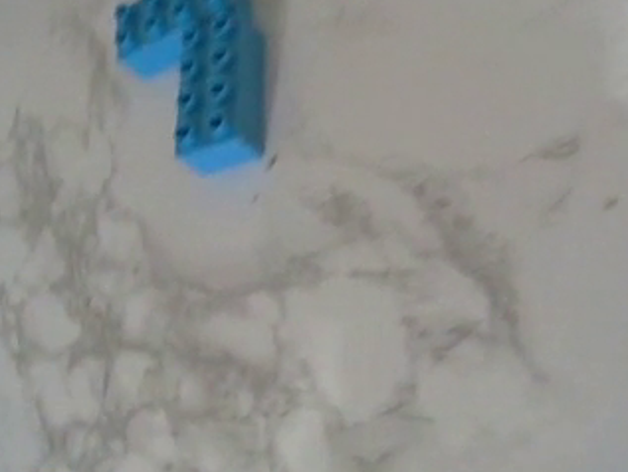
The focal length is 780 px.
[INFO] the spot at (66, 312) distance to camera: 0.35 meters
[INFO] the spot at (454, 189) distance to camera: 0.28 meters
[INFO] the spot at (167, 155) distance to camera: 0.35 meters
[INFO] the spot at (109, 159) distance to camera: 0.37 meters
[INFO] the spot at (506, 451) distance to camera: 0.24 meters
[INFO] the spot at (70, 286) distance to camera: 0.35 meters
